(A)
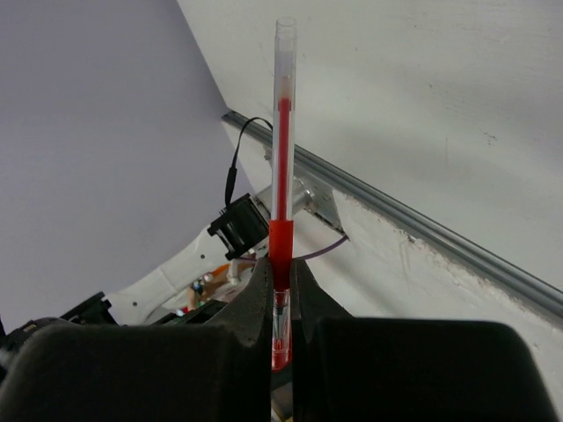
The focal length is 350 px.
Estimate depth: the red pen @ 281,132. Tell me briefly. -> That's 5.2in.
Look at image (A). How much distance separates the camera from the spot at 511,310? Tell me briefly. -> Approximately 12.2in.
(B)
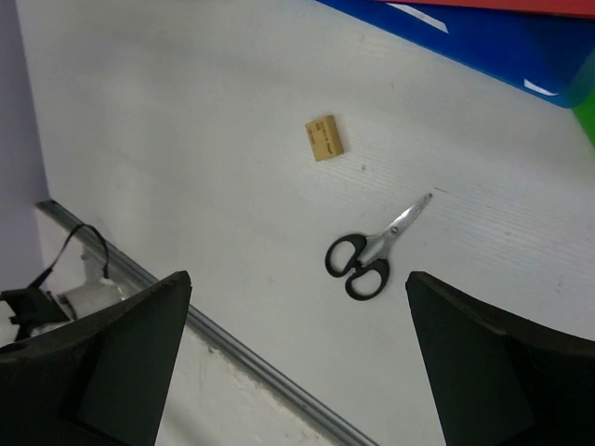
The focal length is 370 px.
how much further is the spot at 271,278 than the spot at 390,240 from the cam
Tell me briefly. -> Approximately 3.8in.
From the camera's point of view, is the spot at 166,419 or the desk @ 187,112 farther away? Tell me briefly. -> The spot at 166,419, by depth.
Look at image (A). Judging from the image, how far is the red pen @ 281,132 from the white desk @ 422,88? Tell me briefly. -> About 6.6in apart.
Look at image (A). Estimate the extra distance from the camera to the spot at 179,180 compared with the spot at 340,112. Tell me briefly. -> 16.6in behind.
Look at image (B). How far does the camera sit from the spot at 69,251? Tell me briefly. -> 27.7in, roughly.
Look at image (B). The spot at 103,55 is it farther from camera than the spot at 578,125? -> yes
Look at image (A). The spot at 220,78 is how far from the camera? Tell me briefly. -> The depth is 24.8in.
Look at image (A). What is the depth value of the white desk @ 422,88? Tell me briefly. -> 9.9in, roughly.
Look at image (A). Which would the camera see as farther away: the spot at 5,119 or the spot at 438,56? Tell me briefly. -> The spot at 5,119 is farther.
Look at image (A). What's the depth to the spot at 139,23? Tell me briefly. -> Looks like 23.8in.
